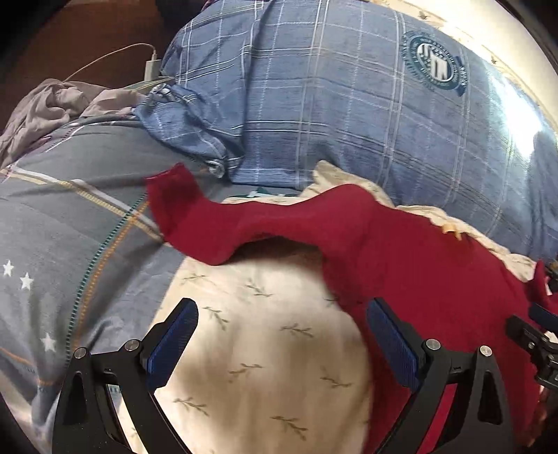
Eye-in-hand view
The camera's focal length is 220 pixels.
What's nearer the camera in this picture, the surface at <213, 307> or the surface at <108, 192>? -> surface at <213, 307>
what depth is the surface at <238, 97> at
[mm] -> 302
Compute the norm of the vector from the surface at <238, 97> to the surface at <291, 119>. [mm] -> 99
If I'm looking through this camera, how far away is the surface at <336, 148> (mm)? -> 317
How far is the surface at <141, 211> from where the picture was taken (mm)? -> 219
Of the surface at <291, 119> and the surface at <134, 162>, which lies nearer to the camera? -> surface at <134, 162>
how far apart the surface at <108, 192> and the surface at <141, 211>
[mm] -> 51
